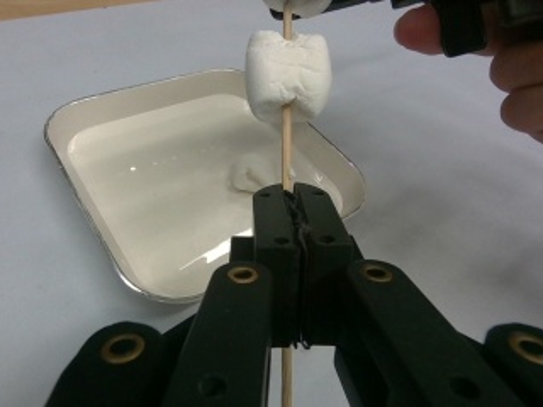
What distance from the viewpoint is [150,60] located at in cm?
29.0

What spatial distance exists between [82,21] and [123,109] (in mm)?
138

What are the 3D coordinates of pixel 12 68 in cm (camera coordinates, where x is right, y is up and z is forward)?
(-18.5, 9.6, 25.0)

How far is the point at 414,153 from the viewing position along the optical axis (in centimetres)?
28.6

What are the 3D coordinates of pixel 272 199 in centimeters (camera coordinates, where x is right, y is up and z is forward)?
(0.0, 0.1, 10.5)

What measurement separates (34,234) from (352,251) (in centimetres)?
16.6

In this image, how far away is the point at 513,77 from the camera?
0.482ft

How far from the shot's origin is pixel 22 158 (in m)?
0.203

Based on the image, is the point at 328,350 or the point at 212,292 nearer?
the point at 212,292

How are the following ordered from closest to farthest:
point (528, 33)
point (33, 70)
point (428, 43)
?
point (528, 33) → point (428, 43) → point (33, 70)

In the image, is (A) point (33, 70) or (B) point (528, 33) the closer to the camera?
(B) point (528, 33)

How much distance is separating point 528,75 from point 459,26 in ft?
0.121

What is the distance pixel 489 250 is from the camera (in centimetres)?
23.9

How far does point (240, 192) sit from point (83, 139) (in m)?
0.101

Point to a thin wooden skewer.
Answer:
[285,148]

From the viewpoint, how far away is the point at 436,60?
0.400 meters

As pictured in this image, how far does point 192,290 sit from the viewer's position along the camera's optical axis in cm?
17.4

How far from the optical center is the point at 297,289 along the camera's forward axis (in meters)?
0.082
